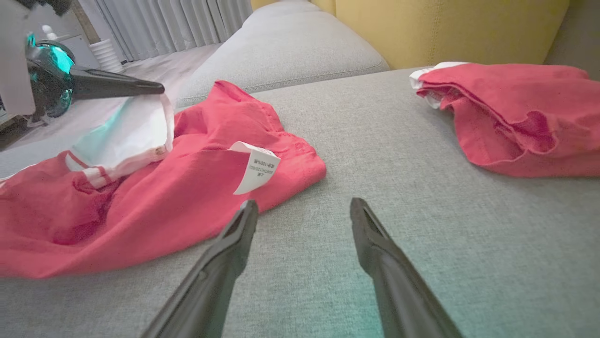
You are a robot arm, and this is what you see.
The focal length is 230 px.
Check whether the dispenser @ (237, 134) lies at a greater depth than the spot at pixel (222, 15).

This photo doesn't show any dispenser.

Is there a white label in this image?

Yes.

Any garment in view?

Yes.

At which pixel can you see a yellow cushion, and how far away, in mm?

(445, 28), 447 mm

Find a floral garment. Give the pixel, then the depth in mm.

The camera can't see the floral garment from here.

